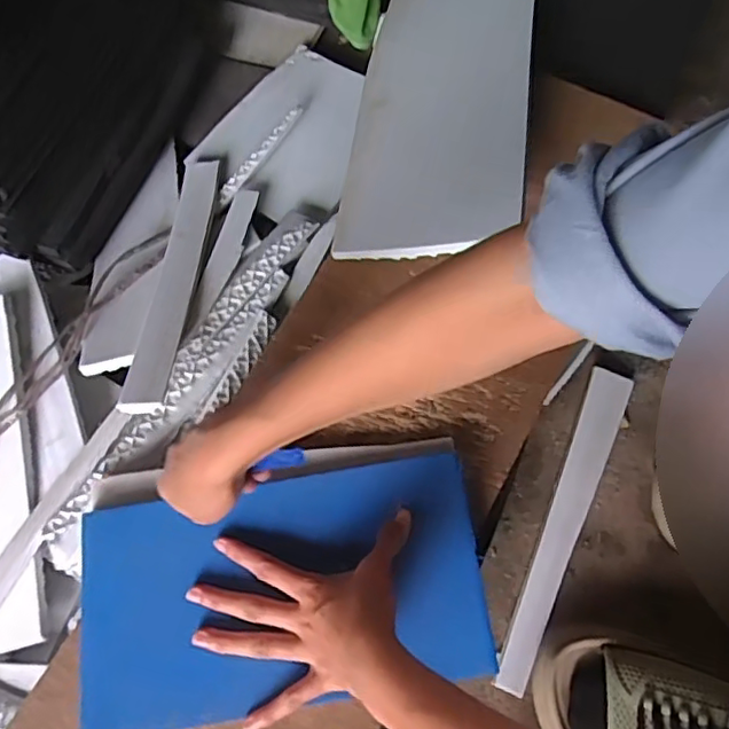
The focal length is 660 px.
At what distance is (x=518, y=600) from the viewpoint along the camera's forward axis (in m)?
0.576

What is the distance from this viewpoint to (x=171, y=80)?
26.92 inches

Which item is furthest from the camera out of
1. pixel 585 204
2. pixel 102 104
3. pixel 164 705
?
pixel 102 104

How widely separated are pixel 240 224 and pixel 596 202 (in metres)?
0.434

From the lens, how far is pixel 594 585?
1.902 ft

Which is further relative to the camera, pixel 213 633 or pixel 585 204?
pixel 213 633

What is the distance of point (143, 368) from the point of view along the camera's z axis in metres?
0.547

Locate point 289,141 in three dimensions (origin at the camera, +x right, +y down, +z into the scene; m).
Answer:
(-0.076, -0.229, 0.655)

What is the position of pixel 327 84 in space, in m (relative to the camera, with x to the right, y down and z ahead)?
(-0.041, -0.307, 0.693)

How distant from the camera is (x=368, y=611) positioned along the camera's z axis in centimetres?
42.6

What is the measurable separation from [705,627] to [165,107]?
715 millimetres

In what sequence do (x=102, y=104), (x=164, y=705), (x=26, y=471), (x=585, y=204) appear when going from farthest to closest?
(x=102, y=104) > (x=26, y=471) > (x=164, y=705) > (x=585, y=204)

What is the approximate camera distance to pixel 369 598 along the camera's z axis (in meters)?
0.438

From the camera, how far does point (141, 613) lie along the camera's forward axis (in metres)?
0.495

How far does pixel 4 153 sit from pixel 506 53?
0.483m

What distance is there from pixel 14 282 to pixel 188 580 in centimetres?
31.6

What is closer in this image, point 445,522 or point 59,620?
point 445,522

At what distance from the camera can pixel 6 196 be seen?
1.784 ft

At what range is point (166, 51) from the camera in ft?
2.197

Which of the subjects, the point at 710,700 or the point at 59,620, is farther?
the point at 59,620

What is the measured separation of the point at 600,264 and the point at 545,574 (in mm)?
402

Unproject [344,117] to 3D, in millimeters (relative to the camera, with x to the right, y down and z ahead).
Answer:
(-21, -260, 666)

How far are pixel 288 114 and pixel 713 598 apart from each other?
1.971 feet
